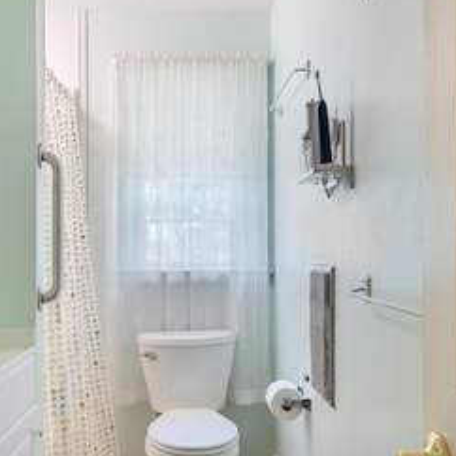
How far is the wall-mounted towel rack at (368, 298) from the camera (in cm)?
128.5
